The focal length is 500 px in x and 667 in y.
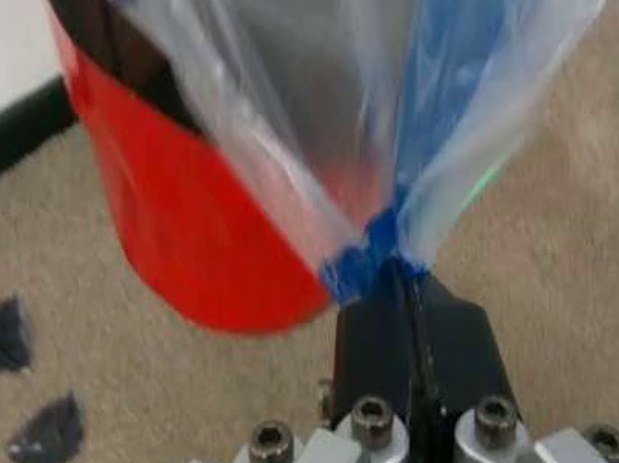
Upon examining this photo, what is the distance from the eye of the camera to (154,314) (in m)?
0.52

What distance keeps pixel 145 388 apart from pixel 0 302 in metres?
0.16

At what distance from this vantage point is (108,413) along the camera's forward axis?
0.47m

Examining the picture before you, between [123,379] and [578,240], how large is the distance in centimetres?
51.1

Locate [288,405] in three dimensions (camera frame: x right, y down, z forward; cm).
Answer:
(-2.0, 12.6, 47.7)

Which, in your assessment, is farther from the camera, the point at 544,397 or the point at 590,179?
the point at 590,179

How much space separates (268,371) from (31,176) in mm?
312

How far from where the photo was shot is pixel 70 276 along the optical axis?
534 mm

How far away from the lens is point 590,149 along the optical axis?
62.8 centimetres

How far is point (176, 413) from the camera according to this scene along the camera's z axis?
0.47 meters

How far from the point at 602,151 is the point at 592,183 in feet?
0.16

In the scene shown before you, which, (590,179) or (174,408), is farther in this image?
(590,179)

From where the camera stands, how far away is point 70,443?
0.46 meters

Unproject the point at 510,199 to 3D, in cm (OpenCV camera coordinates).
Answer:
(24.4, -3.0, 59.2)

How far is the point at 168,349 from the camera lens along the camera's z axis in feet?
1.64

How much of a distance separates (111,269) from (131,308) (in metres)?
0.04

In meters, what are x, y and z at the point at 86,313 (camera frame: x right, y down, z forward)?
(-0.220, 0.062, 0.516)

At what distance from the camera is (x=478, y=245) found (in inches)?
22.13

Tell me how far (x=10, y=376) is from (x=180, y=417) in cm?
16.2

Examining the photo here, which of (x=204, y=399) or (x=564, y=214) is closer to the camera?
(x=204, y=399)

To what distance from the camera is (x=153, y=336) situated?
50.6cm
